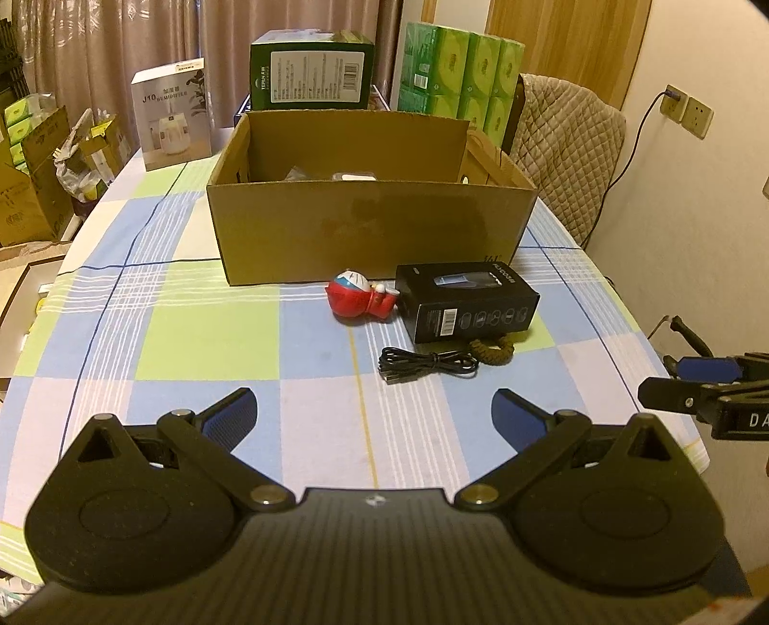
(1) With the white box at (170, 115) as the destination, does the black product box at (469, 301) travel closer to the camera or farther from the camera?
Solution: Farther
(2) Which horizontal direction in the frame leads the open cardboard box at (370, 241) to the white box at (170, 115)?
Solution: Left
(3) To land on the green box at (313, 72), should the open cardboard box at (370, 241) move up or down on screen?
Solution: Up
